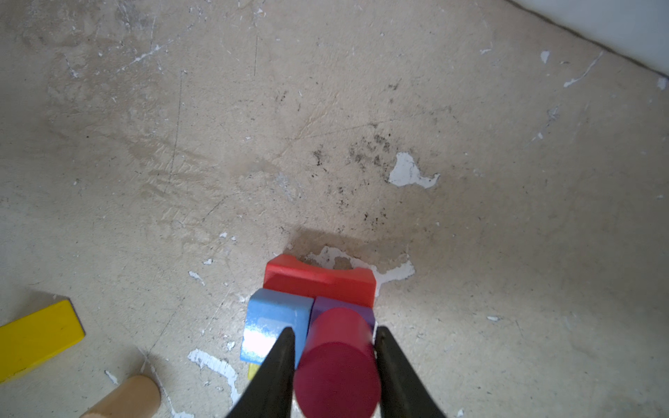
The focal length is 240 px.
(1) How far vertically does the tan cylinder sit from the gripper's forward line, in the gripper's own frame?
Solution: The end-effector-frame vertical offset from the gripper line to the tan cylinder comes out to 7.8 centimeters down.
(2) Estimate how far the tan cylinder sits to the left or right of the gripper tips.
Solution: Centering the tool tip on the tan cylinder calls for a sideways translation of 12.2 centimeters to the left.
